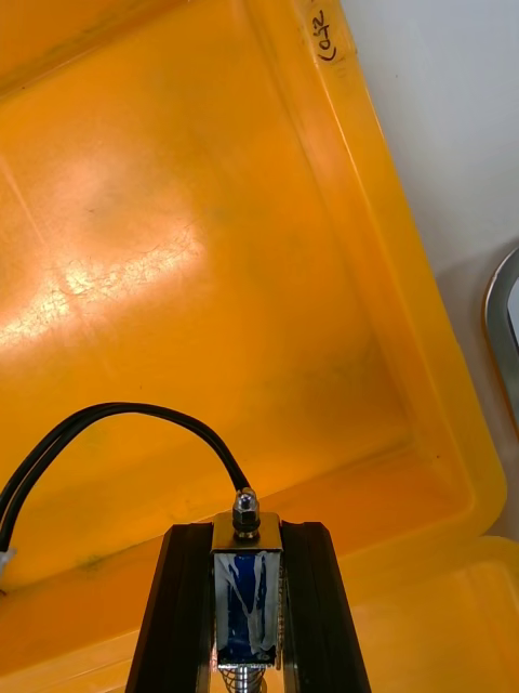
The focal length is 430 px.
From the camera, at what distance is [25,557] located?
284mm

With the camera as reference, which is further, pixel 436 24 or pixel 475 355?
pixel 475 355

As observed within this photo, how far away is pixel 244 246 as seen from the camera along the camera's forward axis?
0.23 meters

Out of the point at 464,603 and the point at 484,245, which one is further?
the point at 464,603

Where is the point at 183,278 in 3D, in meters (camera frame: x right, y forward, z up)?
(-0.037, 0.239, 0.032)

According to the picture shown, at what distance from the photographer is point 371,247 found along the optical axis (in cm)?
17.8

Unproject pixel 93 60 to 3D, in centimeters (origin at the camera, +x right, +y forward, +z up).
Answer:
(-8.0, 21.5, 14.1)

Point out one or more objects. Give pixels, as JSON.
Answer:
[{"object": "thin black cable", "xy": [130, 409]}]

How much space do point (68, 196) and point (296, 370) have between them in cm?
16.0

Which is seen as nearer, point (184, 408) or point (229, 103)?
point (229, 103)

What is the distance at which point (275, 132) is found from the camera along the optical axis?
0.727 ft

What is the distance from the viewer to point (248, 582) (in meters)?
0.09

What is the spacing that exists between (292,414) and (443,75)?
199 millimetres

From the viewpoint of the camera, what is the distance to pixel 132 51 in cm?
21.4

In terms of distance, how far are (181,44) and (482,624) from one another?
1.320 ft

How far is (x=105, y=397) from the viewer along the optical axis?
0.26 m

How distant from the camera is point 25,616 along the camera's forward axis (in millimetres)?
263

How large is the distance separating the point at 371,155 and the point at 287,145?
2.92 inches
